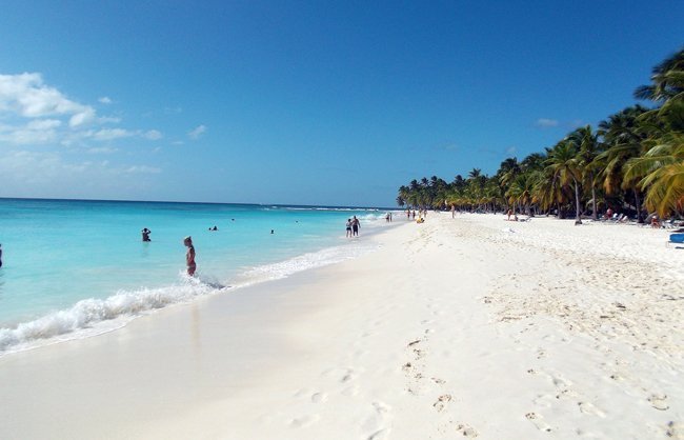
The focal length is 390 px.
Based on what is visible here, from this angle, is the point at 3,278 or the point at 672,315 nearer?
the point at 672,315

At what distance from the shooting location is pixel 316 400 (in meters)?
3.95

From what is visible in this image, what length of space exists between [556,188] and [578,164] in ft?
17.4

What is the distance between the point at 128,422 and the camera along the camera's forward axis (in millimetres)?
3744

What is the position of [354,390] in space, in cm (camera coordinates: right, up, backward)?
(13, -180, -412)

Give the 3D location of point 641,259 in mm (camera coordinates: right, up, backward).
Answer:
(9291, -1225, -12055)

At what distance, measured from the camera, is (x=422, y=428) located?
10.6 feet

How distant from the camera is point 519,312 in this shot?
636 centimetres

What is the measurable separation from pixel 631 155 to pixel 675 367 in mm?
32811

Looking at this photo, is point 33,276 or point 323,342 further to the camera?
point 33,276

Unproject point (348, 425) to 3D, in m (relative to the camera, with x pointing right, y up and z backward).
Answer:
(0.06, -1.80, -3.39)

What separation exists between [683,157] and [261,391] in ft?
28.1

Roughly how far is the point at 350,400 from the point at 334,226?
45433 mm

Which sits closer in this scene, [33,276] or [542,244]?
[33,276]

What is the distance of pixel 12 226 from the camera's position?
36.6m

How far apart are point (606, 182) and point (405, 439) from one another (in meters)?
35.3

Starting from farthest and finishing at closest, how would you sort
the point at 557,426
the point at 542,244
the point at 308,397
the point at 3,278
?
the point at 542,244, the point at 3,278, the point at 308,397, the point at 557,426

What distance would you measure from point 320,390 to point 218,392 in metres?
1.15

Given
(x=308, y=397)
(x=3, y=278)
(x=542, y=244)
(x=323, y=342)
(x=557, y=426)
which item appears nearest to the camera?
(x=557, y=426)

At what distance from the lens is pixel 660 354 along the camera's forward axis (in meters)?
4.50

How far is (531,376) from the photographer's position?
159 inches

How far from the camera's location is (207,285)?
10.9 m

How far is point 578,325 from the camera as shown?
18.4 feet
